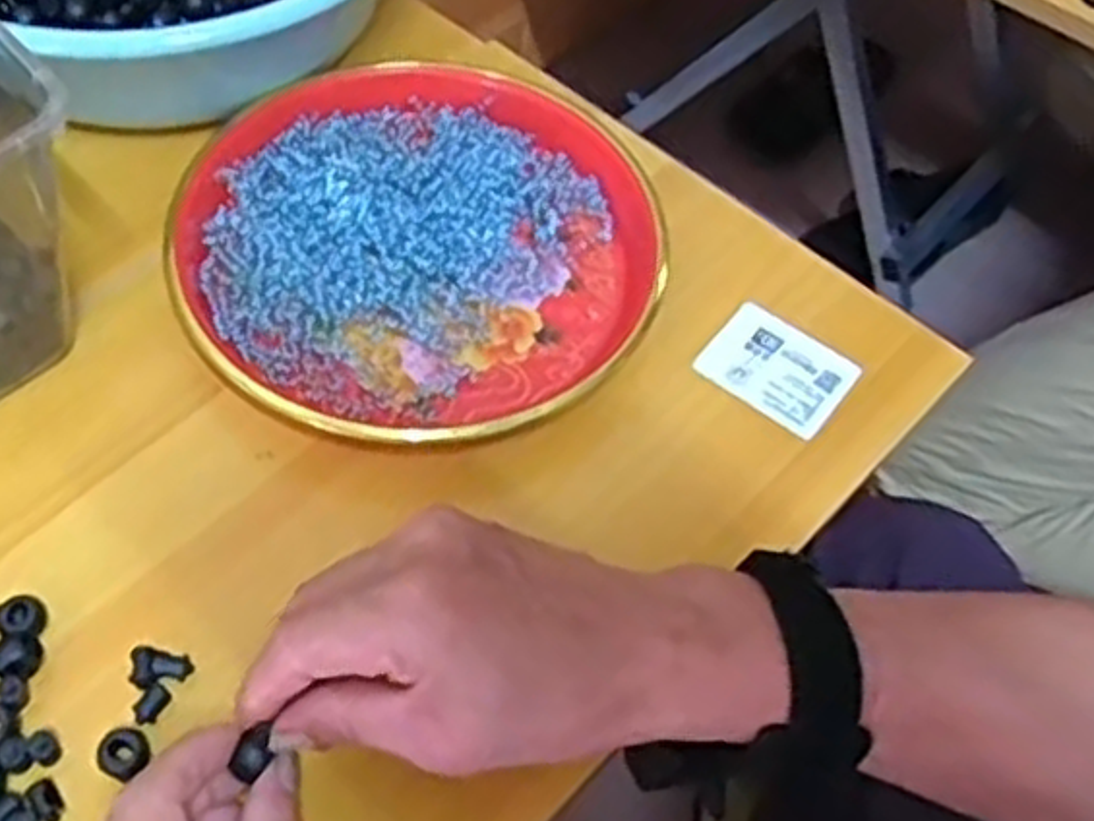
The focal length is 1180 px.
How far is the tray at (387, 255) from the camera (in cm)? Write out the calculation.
Opposite edges: (165, 255), (666, 255)
Physical size: about 23.2 cm
Size in the image = 666 - 165 = 501 px
Depth = focal length * physical size / size in the image = 1180 * 23.2 / 501 = 54.6 cm
